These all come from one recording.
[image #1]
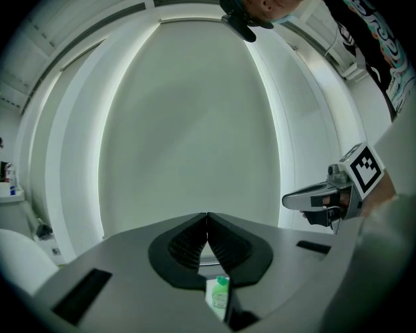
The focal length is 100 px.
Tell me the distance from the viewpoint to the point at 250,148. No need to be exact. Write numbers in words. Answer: Fifteen inches
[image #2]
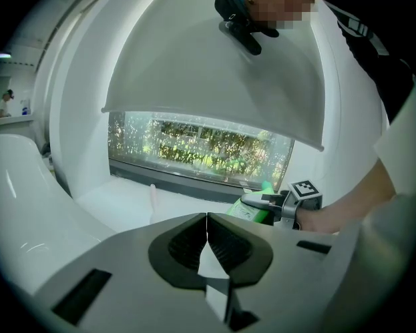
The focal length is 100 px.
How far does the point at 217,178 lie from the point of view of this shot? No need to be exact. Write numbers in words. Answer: Twenty-two inches
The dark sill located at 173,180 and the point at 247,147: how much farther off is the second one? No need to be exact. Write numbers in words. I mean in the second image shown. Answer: Five inches
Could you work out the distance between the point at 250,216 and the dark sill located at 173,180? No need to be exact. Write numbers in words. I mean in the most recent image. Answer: Fourteen inches
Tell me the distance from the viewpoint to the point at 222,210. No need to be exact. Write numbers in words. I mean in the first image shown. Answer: Fifteen inches
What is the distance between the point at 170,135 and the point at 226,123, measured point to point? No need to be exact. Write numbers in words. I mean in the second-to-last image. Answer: Nine inches
